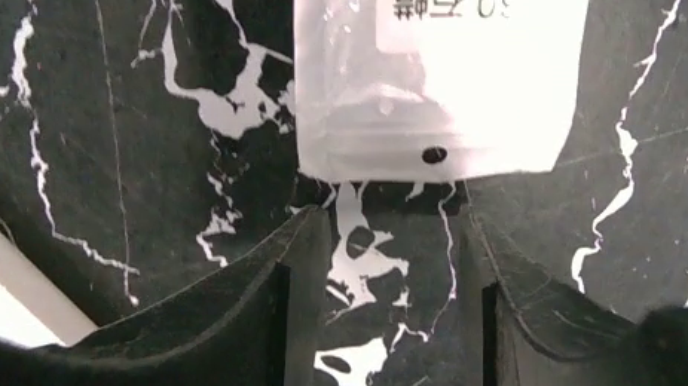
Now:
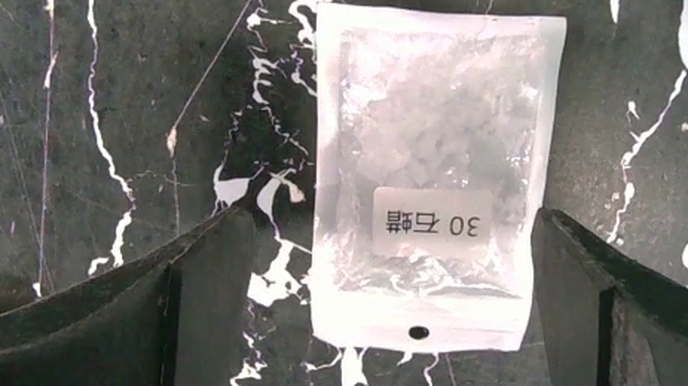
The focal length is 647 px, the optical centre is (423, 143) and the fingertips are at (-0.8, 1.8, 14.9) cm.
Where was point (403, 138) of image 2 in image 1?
out of view
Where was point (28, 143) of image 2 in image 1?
out of view
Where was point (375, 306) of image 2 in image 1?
[378, 126]
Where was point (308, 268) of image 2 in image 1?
[287, 81]
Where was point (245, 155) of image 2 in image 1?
out of view
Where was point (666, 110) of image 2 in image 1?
out of view
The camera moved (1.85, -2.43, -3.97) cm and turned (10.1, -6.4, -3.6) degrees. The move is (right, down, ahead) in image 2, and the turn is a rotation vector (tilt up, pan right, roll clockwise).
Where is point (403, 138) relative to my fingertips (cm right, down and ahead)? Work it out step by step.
Same point in image 1: out of view, so can't triangulate
Depth ≈ 16.2 cm
Right of the camera = (x − centre x) × depth / focal length = (403 − 423) × 16.2 / 647 = -0.5 cm
Down from the camera = (y − centre y) × depth / focal length = (138 − 143) × 16.2 / 647 = -0.1 cm
From the fingertips = (right, down, depth) − fingertips = (-0.5, -0.1, 16.2) − (-0.8, 1.8, 14.9) = (0.3, -1.9, 1.3) cm
Between the fingers? no
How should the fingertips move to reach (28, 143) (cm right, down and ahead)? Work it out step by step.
Same point in image 1: out of view, so can't triangulate
Depth ≈ 16.6 cm
Right of the camera = (x − centre x) × depth / focal length = (28 − 423) × 16.6 / 647 = -10.1 cm
Down from the camera = (y − centre y) × depth / focal length = (143 − 143) × 16.6 / 647 = 0.0 cm
From the fingertips = (right, down, depth) − fingertips = (-10.1, 0.0, 16.6) − (-0.8, 1.8, 14.9) = (-9.3, -1.8, 1.7) cm
Between the fingers? no
